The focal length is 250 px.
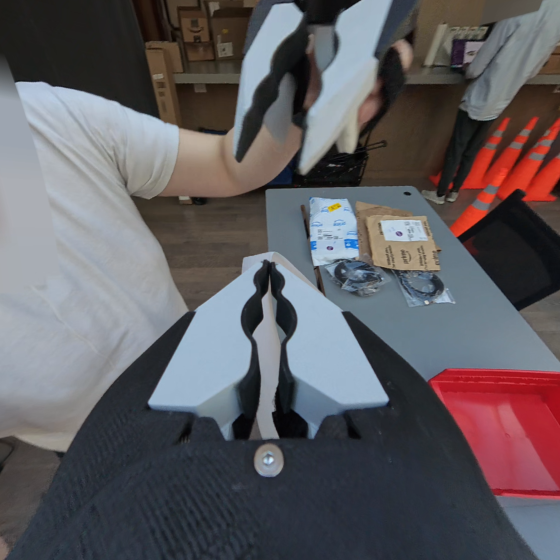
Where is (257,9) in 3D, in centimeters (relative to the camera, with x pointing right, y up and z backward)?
(-1.5, 17.1, -16.2)

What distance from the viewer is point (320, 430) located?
5.8 cm

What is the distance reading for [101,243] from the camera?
346 millimetres

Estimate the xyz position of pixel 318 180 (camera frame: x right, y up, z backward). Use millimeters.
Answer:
(423, 1086, -2800)

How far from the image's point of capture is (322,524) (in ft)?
0.136

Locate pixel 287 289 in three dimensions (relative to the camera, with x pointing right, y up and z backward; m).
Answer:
(0.003, -0.004, -0.109)

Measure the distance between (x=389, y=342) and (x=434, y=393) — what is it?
705 millimetres

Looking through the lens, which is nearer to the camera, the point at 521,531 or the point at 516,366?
the point at 521,531

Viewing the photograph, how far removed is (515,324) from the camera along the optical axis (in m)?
0.759

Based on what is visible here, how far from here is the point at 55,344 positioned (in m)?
0.286

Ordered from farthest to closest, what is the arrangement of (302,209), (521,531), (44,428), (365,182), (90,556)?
(365,182), (302,209), (521,531), (44,428), (90,556)

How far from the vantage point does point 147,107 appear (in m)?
2.362

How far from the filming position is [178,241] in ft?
7.603

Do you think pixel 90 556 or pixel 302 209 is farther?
pixel 302 209

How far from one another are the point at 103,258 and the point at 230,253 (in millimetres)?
1899

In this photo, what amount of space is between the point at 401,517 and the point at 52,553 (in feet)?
0.186

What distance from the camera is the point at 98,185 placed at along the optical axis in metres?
0.344

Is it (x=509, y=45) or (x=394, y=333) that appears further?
(x=509, y=45)

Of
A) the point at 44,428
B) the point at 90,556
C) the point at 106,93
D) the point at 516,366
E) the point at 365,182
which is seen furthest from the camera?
the point at 365,182

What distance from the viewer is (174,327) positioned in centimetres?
8.7

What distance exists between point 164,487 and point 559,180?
15.083 ft

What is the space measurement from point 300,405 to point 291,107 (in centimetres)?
19.4

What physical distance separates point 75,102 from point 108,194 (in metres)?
0.112
